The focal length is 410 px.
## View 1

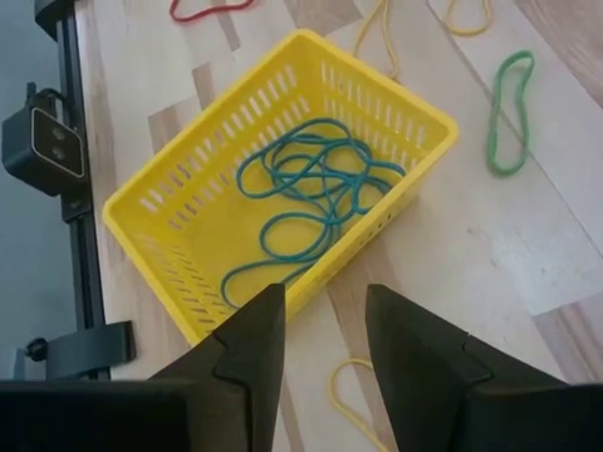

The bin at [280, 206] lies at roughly 25.1 cm from the camera.
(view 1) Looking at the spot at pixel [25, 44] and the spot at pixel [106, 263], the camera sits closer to the spot at pixel [106, 263].
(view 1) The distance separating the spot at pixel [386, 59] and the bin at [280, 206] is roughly 12.5 cm.
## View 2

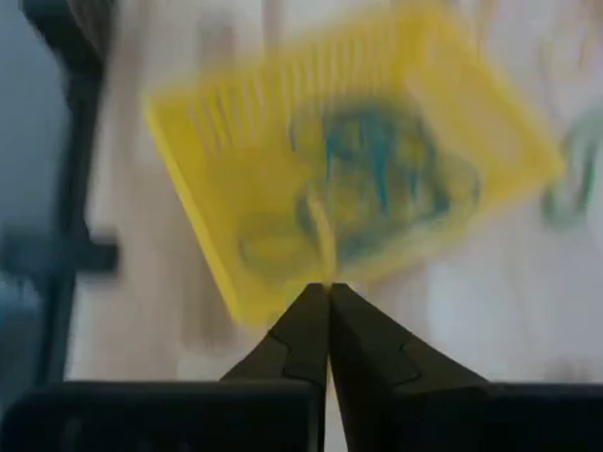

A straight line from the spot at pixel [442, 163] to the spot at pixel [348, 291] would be 15.5 cm long.
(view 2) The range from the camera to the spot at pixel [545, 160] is 17.8 cm.
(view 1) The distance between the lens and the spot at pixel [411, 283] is 22.0 cm.
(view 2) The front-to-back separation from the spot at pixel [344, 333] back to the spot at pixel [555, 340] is 12.5 cm.
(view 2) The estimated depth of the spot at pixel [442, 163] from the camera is 23.0 cm.
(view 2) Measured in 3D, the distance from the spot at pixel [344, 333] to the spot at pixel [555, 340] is 17.6 cm.
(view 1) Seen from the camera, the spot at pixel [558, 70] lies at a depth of 24.4 cm.
